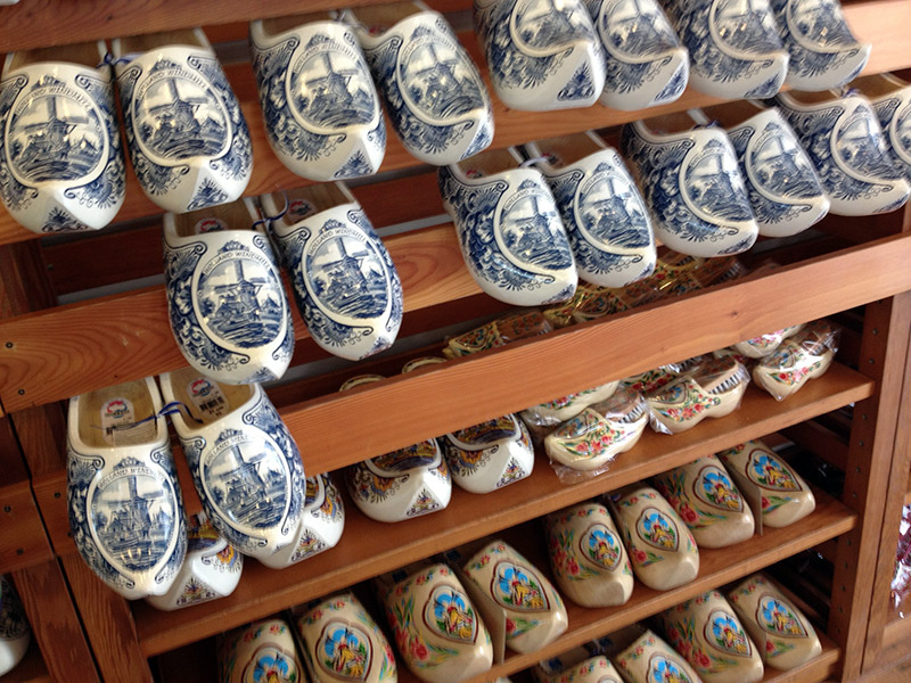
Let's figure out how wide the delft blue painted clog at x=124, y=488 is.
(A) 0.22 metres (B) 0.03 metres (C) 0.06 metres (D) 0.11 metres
D

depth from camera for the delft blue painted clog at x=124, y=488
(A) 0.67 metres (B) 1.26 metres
B

